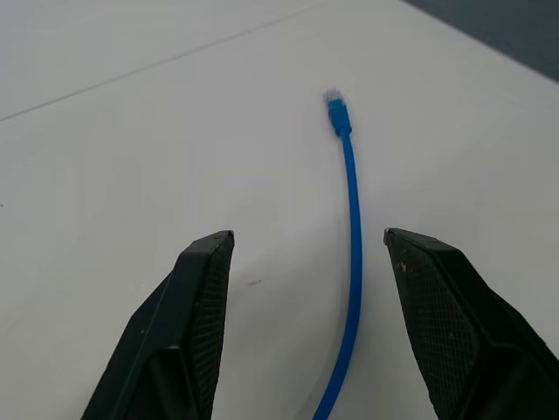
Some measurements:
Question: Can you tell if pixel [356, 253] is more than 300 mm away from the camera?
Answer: No

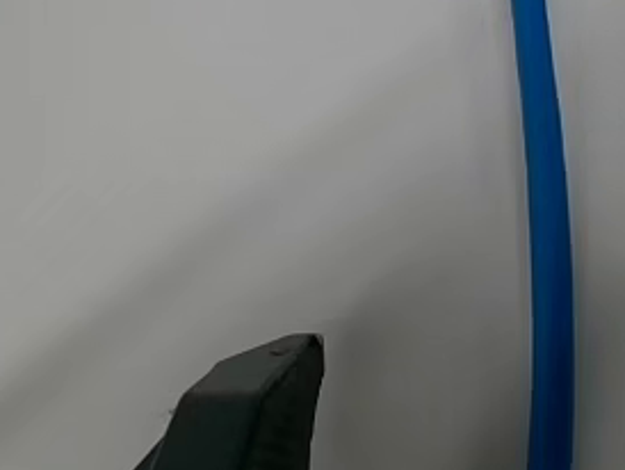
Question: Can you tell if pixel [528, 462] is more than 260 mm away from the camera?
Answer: No

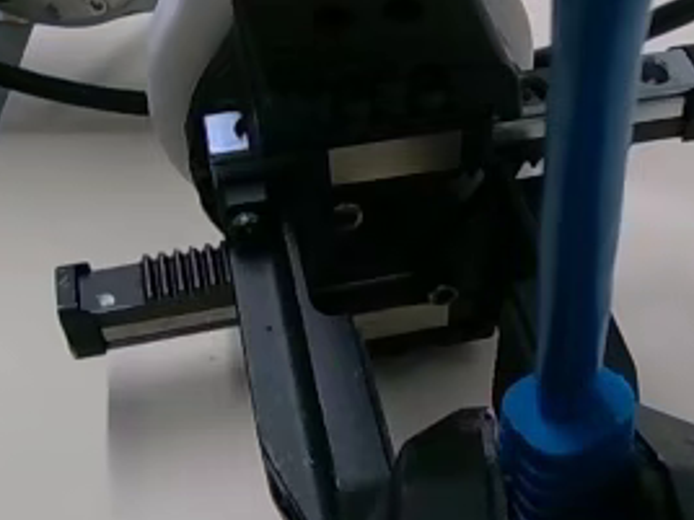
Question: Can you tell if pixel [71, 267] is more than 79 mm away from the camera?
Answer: Yes

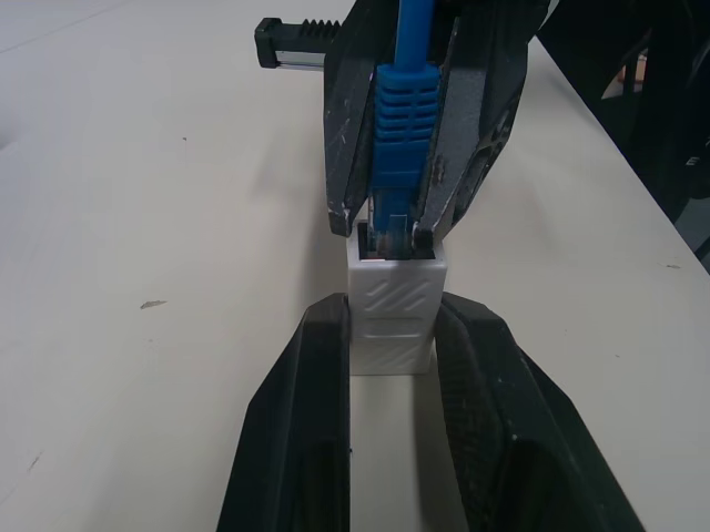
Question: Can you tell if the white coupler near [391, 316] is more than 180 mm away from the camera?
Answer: No

